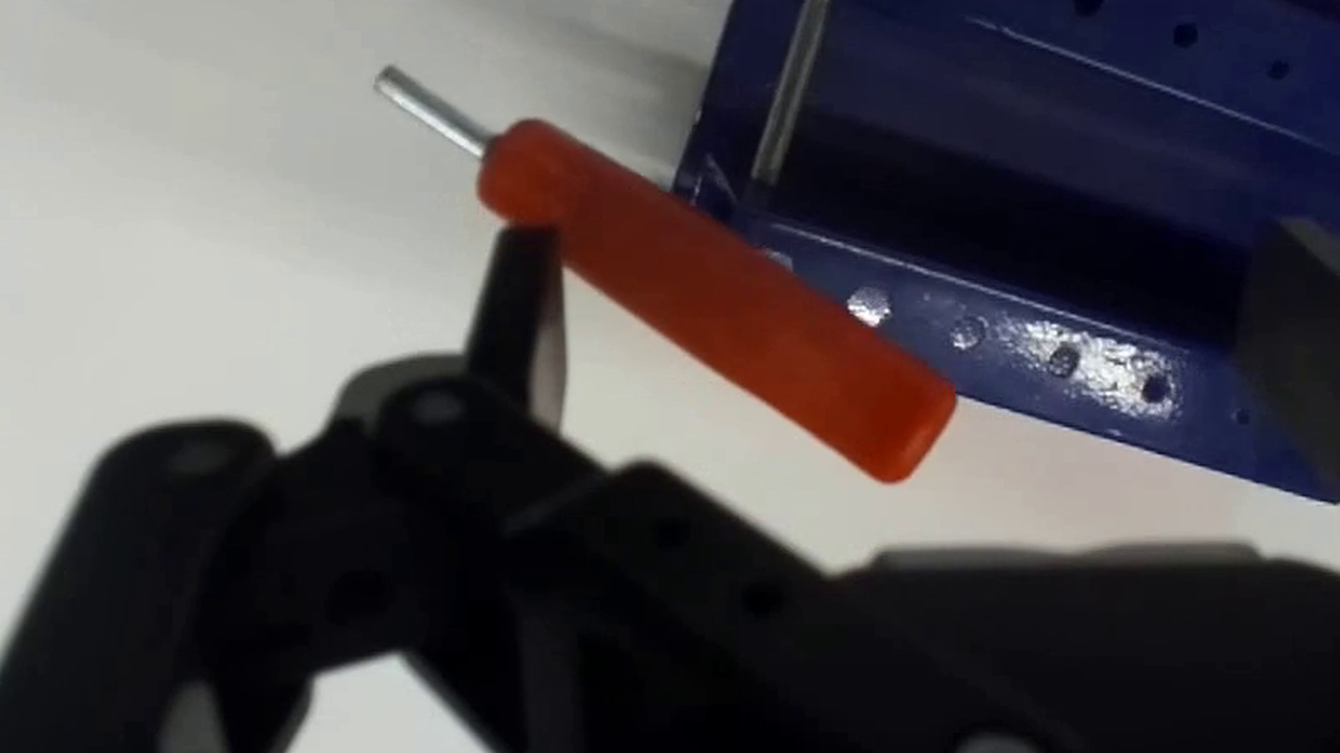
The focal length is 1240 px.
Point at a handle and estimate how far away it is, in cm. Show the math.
Position in the image: (768, 331)
Edges: (678, 344), (746, 243)
Apparent size = sqrt((746 - 678)^2 + (344 - 243)^2) = 122 px
True size: about 1.8 cm
Distance = focal length * true size / apparent size = 1240 * 1.8 / 122 = 18.3 cm
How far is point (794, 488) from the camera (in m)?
0.38
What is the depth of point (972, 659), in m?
0.07
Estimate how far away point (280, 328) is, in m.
0.35
